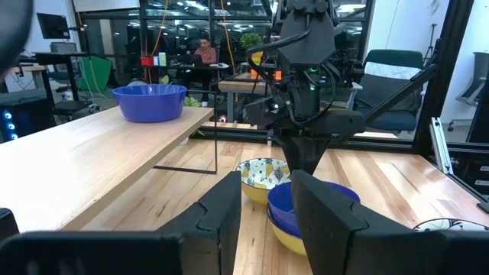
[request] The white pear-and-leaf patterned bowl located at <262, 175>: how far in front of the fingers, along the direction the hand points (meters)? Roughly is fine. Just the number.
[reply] 0.34
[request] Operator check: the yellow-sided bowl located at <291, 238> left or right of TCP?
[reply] right
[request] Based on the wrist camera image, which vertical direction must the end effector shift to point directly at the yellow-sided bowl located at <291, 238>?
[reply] down
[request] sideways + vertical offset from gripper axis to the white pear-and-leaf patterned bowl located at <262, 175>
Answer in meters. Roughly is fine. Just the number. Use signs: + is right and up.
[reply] (0.02, -0.18)
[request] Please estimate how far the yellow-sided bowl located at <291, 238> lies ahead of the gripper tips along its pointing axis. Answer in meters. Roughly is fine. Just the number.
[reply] 0.14
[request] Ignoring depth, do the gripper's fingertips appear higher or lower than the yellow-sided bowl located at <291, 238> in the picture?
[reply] higher
